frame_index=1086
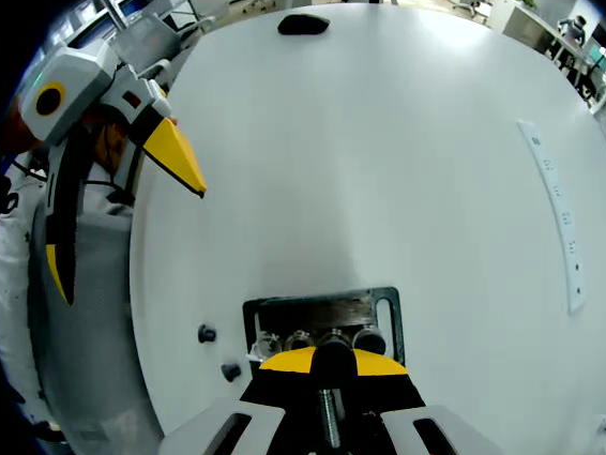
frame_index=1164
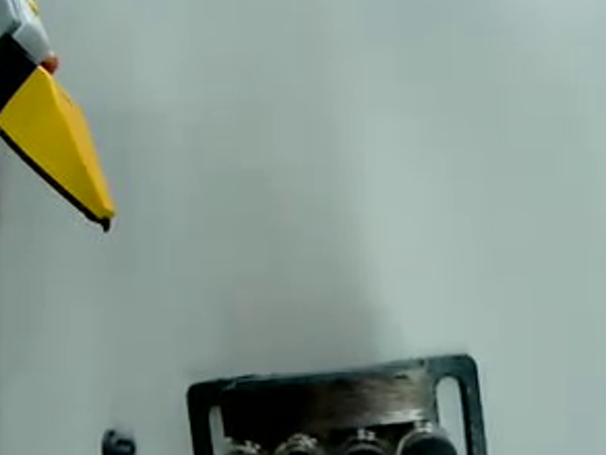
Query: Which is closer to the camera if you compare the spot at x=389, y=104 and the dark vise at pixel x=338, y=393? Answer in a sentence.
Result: The nearer one is the dark vise at pixel x=338, y=393.
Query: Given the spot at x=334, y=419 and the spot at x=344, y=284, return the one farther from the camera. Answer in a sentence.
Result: The spot at x=344, y=284 lies farther out.
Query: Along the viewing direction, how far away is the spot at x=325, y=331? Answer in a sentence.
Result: It's 201 millimetres away.
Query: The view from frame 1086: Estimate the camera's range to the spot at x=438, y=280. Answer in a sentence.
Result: Its depth is about 174 millimetres.
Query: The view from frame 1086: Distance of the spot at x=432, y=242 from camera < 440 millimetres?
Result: Yes
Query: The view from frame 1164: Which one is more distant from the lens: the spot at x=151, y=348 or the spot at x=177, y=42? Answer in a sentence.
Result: The spot at x=177, y=42 is farther.
